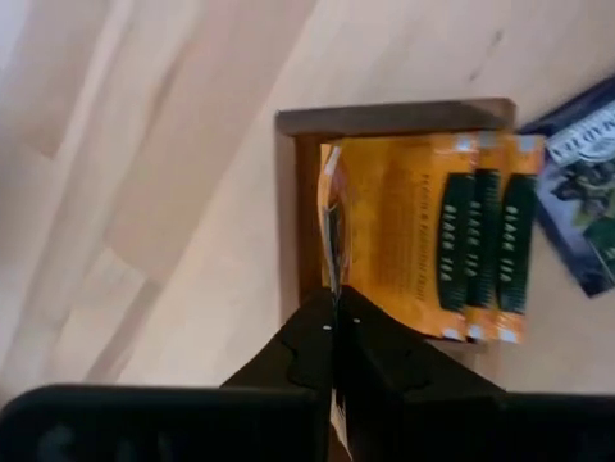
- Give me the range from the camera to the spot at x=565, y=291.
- Roughly 18.4 cm from the viewpoint.
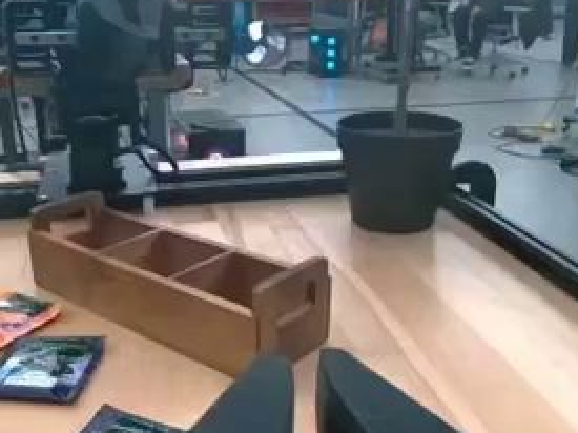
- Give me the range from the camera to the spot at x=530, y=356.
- Roughly 45.5 cm from the viewpoint.
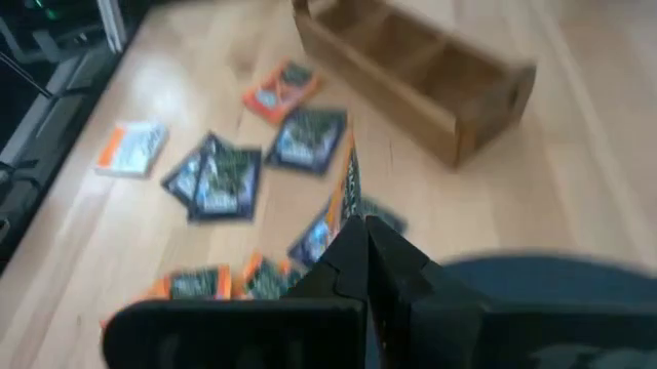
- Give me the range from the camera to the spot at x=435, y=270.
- Roughly 7.2 cm from the viewpoint.
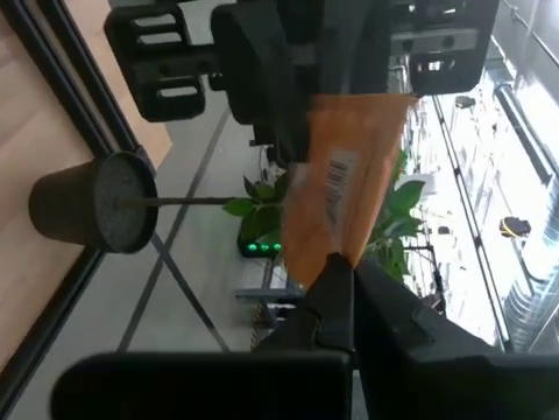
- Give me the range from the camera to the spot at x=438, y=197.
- Roughly 402.0 cm from the viewpoint.
